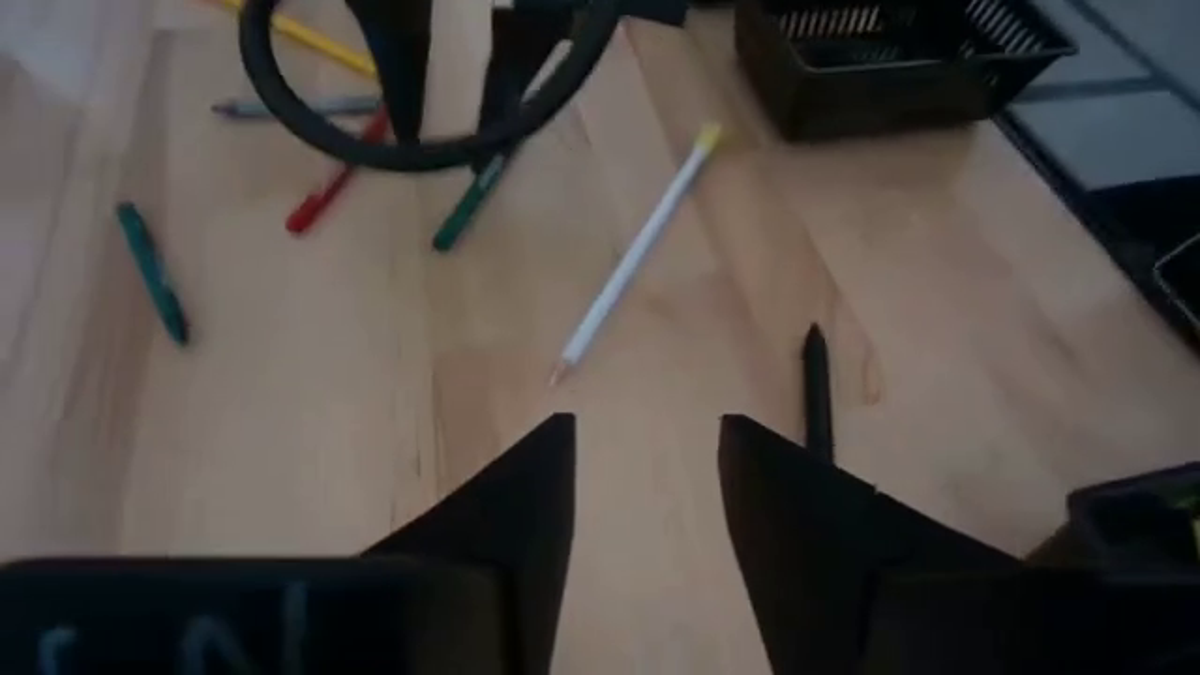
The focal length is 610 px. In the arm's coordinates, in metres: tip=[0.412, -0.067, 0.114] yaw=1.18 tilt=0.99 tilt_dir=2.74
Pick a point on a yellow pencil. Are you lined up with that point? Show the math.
Yellow pencil: at (289, 27)
Going straight down, the gripper lands at: (625, 610)
Error right in the image ~ -0.198 m
Error up in the image ~ 0.316 m
Image right, in the arm's axes = (cos(yaw), sin(yaw)) = (cos(1.18), sin(1.18)) = (0.381, 0.925)
Image up, in the arm's axes = (-sin(yaw), cos(yaw)) = (-0.925, 0.381)
Move = error right * image right + error up * image up = -0.198 * (0.381, 0.925) + 0.316 * (-0.925, 0.381) = (-0.368, -0.063) m
New position = tip + move = (0.412, -0.067) + (-0.368, -0.063) = (0.044, -0.130) m
Distance to move = sqrt((-0.368)**2 + (-0.063)**2) = 0.373 m
Lined up (within 0.02 m)? 0.373 >= 0.02, so no
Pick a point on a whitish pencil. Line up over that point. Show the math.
Whitish pencil: at (705, 141)
Going straight down, the gripper lands at: (625, 610)
Error right in the image ~ 0.046 m
Error up in the image ~ 0.231 m
Image right, in the arm's axes = (cos(yaw), sin(yaw)) = (cos(1.18), sin(1.18)) = (0.381, 0.925)
Image up, in the arm's axes = (-sin(yaw), cos(yaw)) = (-0.925, 0.381)
Move = error right * image right + error up * image up = 0.046 * (0.381, 0.925) + 0.231 * (-0.925, 0.381) = (-0.196, 0.131) m
New position = tip + move = (0.412, -0.067) + (-0.196, 0.131) = (0.216, 0.064) m
Distance to move = sqrt((-0.196)**2 + 0.131**2) = 0.236 m
Lined up before moving (within 0.02 m)? 0.236 >= 0.02, so no
